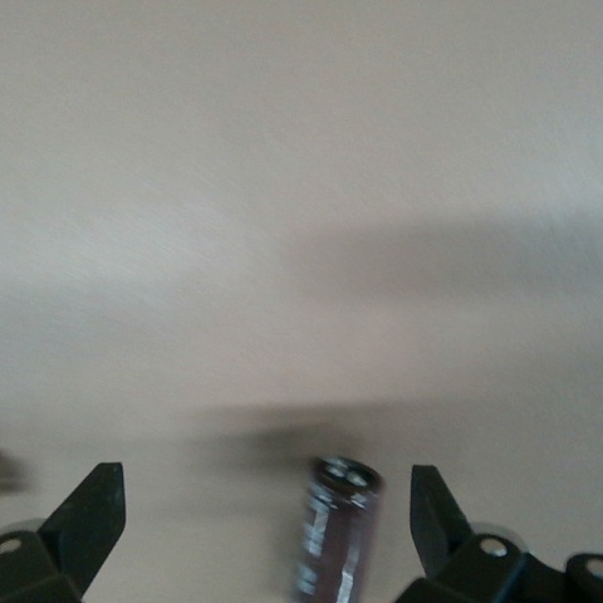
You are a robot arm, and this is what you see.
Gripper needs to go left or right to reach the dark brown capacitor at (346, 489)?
Confirmed: right.
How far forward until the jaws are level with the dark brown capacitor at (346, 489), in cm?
Around 1.9 cm forward.
